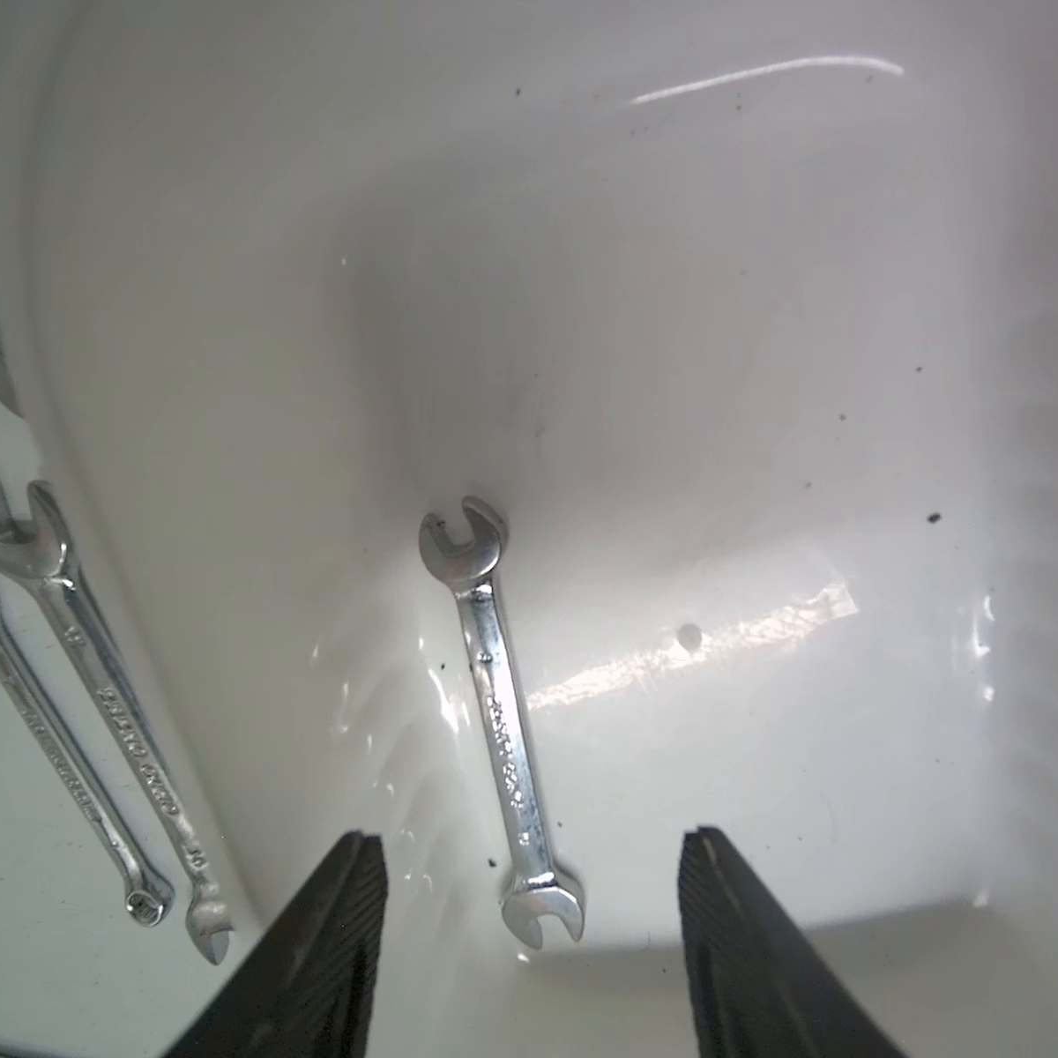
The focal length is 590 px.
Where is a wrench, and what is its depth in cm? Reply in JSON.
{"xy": [498, 704], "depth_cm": 15.3}
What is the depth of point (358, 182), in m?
0.123
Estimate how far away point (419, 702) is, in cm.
15.4
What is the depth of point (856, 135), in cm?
11.0
